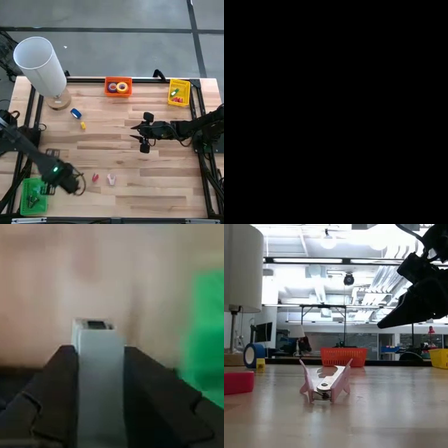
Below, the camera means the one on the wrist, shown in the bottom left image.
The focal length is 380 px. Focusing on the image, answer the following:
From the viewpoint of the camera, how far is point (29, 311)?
251 mm

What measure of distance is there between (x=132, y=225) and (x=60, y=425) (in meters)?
0.16

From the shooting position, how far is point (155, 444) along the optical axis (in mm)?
77

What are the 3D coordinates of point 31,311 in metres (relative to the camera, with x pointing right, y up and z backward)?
(-0.055, 0.017, -0.251)

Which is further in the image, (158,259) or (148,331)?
(148,331)

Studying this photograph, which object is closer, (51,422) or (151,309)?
(51,422)

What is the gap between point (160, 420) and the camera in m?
0.07

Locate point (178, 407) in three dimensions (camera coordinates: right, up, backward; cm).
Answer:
(1.2, -1.3, -7.3)

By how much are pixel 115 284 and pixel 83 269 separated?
23 mm

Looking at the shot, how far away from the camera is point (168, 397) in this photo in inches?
3.04

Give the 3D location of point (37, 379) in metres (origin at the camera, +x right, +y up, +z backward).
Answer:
(-0.017, -0.010, -0.083)

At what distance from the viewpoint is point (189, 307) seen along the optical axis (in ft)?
0.82

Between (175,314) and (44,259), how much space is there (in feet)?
0.31

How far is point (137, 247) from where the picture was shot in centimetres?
21.6

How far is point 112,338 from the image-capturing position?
0.313ft

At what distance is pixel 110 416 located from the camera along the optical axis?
9.5cm

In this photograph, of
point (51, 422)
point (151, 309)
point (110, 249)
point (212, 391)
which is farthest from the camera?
point (212, 391)

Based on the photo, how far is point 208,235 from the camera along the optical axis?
212 millimetres

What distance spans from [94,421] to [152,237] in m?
0.14

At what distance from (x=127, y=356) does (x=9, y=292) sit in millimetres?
159

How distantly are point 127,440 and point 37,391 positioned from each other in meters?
0.03

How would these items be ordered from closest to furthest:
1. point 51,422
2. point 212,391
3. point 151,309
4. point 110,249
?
point 51,422 → point 110,249 → point 151,309 → point 212,391
